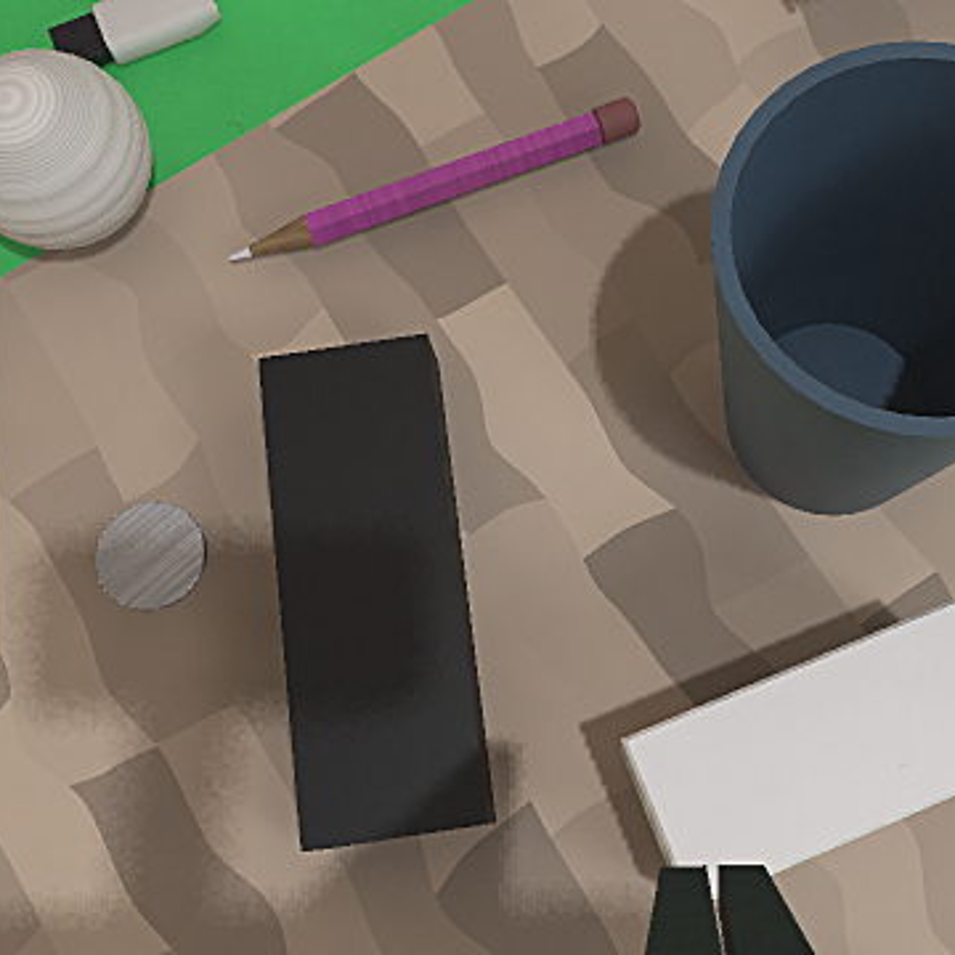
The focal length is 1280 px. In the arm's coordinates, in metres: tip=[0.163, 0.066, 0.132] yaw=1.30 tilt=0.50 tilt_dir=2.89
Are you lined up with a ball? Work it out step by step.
Ball: pixel (46, 149)
Spot straight below the gripper: (659, 848)
Gap right in the picture ≈ -0.122 m
Gap up in the picture ≈ 0.141 m
Picture right, in the arm's axes = (cos(yaw), sin(yaw)) = (cos(1.30), sin(1.30)) = (0.267, 0.964)
Picture up, in the arm's axes = (-sin(yaw), cos(yaw)) = (-0.964, 0.267)
Move = gap right × picture right + gap up × picture up = -0.122 × (0.267, 0.964) + 0.141 × (-0.964, 0.267) = (-0.168, -0.080) m
Target = tip + move = (0.163, 0.066) + (-0.168, -0.080) = (-0.005, -0.014) m
Length of the move = √((-0.168)² + (-0.080)²) = 0.186 m
Lined up (within 0.02 m)? 0.186 ≥ 0.02, so no
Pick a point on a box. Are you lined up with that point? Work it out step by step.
Box: pixel (828, 749)
Spot straight below the gripper: (659, 848)
Gap right in the picture ≈ 0.029 m
Gap up in the picture ≈ 0.017 m
Picture right, in the arm's axes = (cos(yaw), sin(yaw)) = (cos(1.30), sin(1.30)) = (0.267, 0.964)
Picture up, in the arm's axes = (-sin(yaw), cos(yaw)) = (-0.964, 0.267)
Move = gap right × picture right + gap up × picture up = 0.029 × (0.267, 0.964) + 0.017 × (-0.964, 0.267) = (-0.009, 0.032) m
Target = tip + move = (0.163, 0.066) + (-0.009, 0.032) = (0.154, 0.098) m
Length of the move = √((-0.009)² + 0.032²) = 0.033 m
Lined up (within 0.02 m)? 0.033 ≥ 0.02, so no
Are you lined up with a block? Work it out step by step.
Block: pixel (372, 595)
Spot straight below the gripper: (659, 848)
Gap right in the picture ≈ -0.057 m
Gap up in the picture ≈ 0.051 m
Picture right, in the arm's axes = (cos(yaw), sin(yaw)) = (cos(1.30), sin(1.30)) = (0.267, 0.964)
Picture up, in the arm's axes = (-sin(yaw), cos(yaw)) = (-0.964, 0.267)
Move = gap right × picture right + gap up × picture up = -0.057 × (0.267, 0.964) + 0.051 × (-0.964, 0.267) = (-0.064, -0.041) m
Target = tip + move = (0.163, 0.066) + (-0.064, -0.041) = (0.099, 0.025) m
Length of the move = √((-0.064)² + (-0.041)²) = 0.076 m
Lined up (within 0.02 m)? 0.076 ≥ 0.02, so no
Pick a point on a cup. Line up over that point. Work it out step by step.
Cup: pixel (911, 269)
Spot straight below the gripper: (659, 848)
Gap right in the picture ≈ 0.053 m
Gap up in the picture ≈ 0.112 m
Picture right, in the arm's axes = (cos(yaw), sin(yaw)) = (cos(1.30), sin(1.30)) = (0.267, 0.964)
Picture up, in the arm's axes = (-sin(yaw), cos(yaw)) = (-0.964, 0.267)
Move = gap right × picture right + gap up × picture up = 0.053 × (0.267, 0.964) + 0.112 × (-0.964, 0.267) = (-0.094, 0.081) m
Target = tip + move = (0.163, 0.066) + (-0.094, 0.081) = (0.069, 0.147) m
Length of the move = √((-0.094)² + 0.081²) = 0.124 m
Lined up before moving (within 0.02 m)? 0.124 ≥ 0.02, so no
